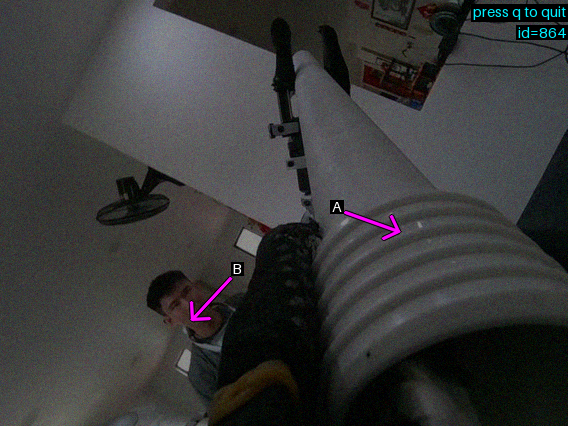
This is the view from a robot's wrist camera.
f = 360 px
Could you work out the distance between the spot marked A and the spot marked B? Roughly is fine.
117 cm
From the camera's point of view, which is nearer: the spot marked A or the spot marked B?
the spot marked A
